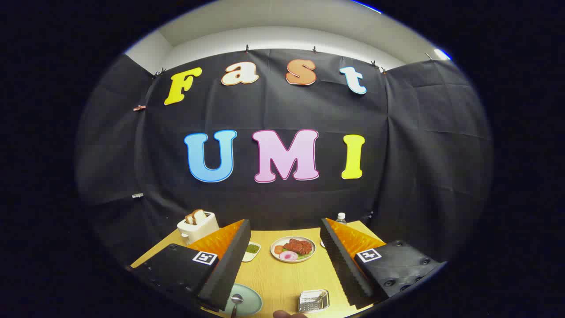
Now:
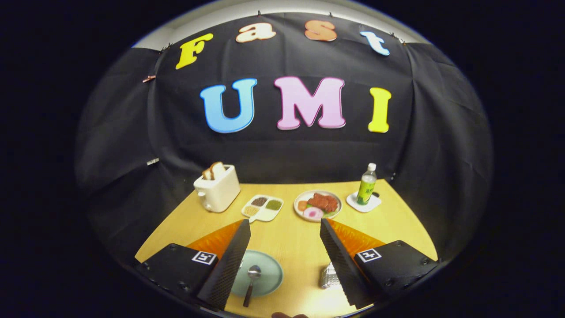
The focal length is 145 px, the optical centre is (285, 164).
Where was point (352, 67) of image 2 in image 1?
[327, 115]
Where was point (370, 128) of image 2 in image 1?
[343, 176]
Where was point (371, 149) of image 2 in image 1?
[345, 195]
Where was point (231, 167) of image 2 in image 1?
[211, 214]
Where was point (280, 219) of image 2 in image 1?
[258, 260]
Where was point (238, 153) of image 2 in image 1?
[218, 202]
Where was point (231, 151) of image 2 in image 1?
[212, 200]
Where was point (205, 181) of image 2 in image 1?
[188, 225]
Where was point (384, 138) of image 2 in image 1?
[358, 183]
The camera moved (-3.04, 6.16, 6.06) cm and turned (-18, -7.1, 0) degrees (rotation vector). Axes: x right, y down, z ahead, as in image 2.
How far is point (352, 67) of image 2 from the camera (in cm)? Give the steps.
Match in image 1: (327, 115)
Lens distortion: too large to triangulate
Depth ~ 55.1 cm
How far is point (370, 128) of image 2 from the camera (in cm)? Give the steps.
Match in image 1: (343, 176)
Lens distortion: too large to triangulate
Depth ~ 69.5 cm
